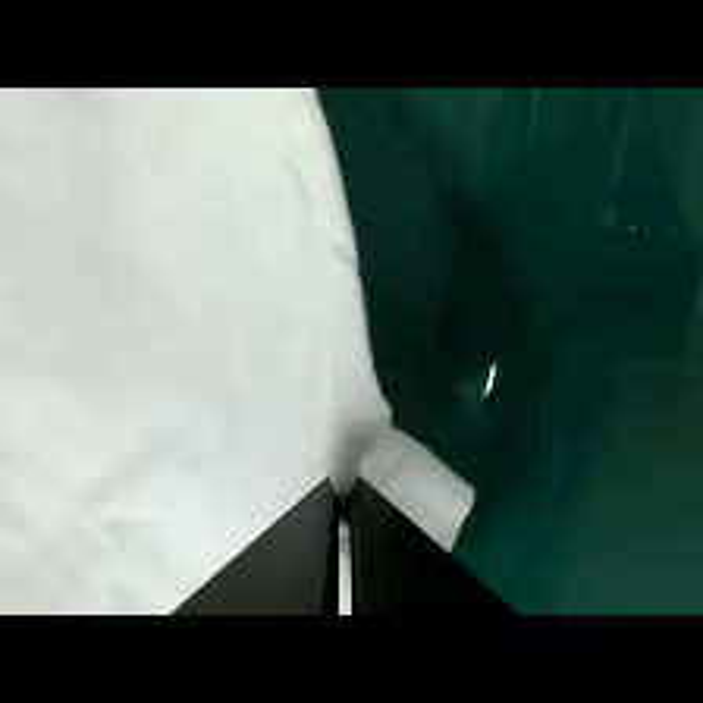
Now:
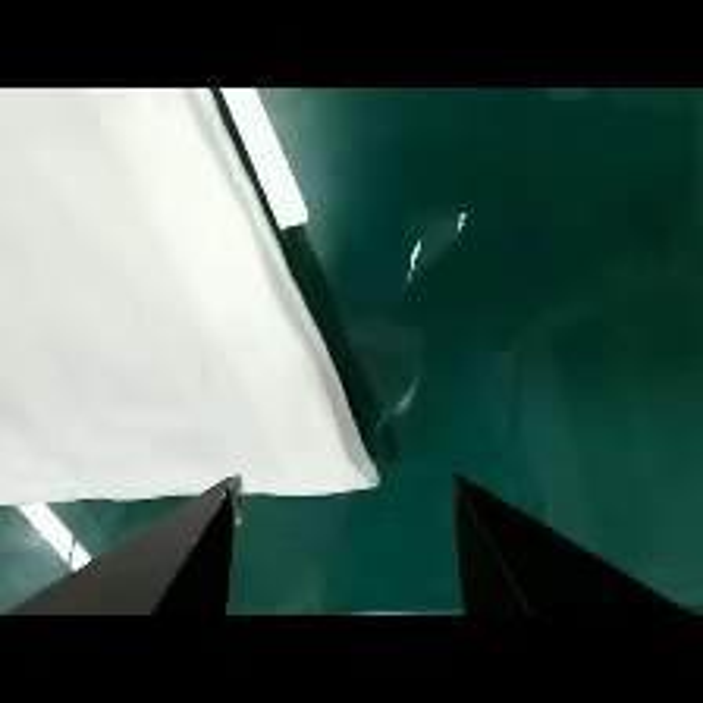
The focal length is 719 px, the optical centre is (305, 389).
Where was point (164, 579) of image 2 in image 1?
on the gripper
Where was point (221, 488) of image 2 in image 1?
on the gripper
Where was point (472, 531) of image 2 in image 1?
on the gripper
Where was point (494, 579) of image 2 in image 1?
on the gripper
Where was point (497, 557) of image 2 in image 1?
on the gripper
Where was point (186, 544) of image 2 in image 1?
on the gripper
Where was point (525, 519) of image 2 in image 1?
on the gripper
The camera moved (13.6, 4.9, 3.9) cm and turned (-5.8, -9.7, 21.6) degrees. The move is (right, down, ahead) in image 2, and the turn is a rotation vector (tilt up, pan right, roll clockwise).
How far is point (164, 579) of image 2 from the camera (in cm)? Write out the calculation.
In image 1: it moves with the camera, so can't triangulate
Depth ≈ 11.7 cm
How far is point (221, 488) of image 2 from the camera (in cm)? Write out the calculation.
In image 1: it moves with the camera, so can't triangulate
Depth ≈ 16.0 cm
